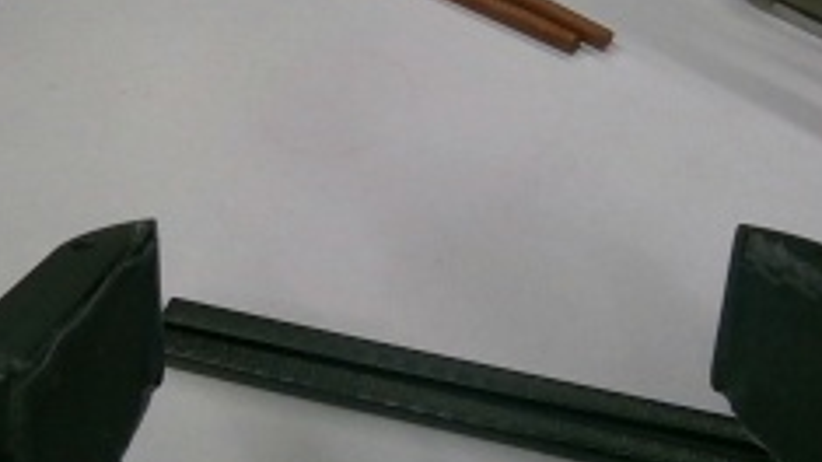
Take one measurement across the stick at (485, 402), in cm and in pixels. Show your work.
Physical size ≈ 1.2 cm
Endpoints: (478, 434), (493, 370)
Size in the image = √((493 - 478)² + (434 - 370)²) = 66 px
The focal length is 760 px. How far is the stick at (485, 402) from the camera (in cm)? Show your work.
Distance = focal length × physical size / size in the image = 760 × 1.2 / 66 = 13.8 cm
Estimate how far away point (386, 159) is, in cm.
17.9
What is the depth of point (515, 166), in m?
0.173
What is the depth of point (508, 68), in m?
0.193
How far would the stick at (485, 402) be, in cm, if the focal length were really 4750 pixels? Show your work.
Distance = focal length × physical size / size in the image = 4750 × 1.2 / 66 = 86.4 cm
